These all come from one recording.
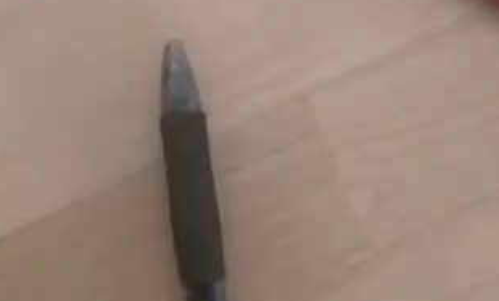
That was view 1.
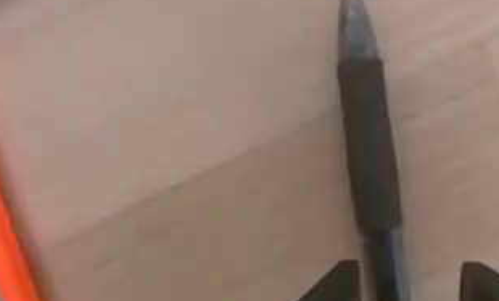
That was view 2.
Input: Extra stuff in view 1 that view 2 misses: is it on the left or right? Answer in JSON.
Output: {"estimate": "right"}
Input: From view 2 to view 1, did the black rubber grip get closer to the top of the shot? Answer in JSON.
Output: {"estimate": "no"}
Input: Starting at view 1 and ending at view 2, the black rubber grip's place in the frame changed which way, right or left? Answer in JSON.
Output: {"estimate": "right"}
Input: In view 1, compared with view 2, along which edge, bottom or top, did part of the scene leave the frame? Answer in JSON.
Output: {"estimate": "bottom"}
